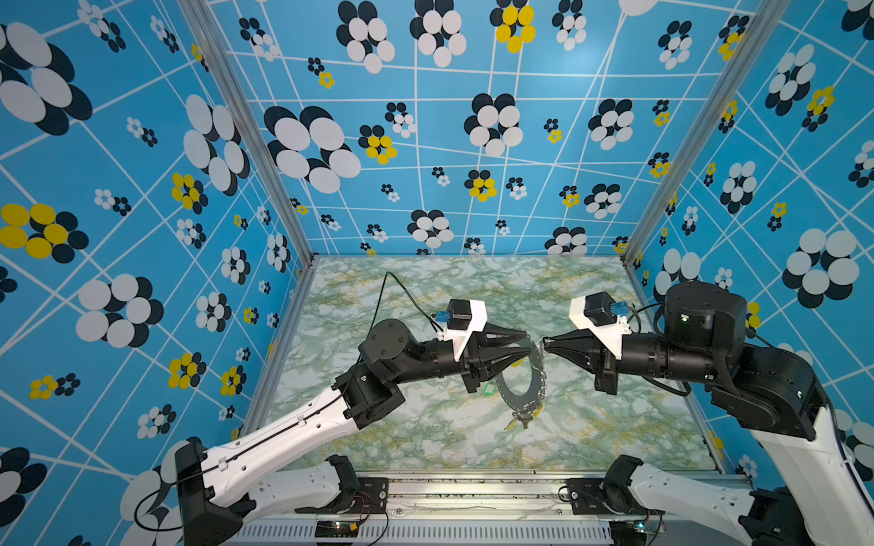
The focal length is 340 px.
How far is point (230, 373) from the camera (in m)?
0.846
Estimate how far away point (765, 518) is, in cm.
45.2
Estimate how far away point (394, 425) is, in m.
0.852
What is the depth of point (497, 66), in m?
0.796
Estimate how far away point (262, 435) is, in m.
0.433
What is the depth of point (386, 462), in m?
0.800
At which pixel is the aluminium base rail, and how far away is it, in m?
(457, 511), 0.735 m
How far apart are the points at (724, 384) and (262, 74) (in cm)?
106.0
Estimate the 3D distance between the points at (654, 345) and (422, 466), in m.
0.607
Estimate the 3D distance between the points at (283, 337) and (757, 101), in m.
1.378
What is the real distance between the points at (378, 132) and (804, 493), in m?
1.035
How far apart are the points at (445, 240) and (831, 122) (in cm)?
93.7
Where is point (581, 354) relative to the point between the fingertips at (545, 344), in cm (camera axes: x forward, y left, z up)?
-5.3, -3.5, -0.5
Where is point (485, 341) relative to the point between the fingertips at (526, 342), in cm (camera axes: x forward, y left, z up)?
3.2, 5.6, -0.3
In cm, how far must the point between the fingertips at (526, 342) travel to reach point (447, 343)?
11.9
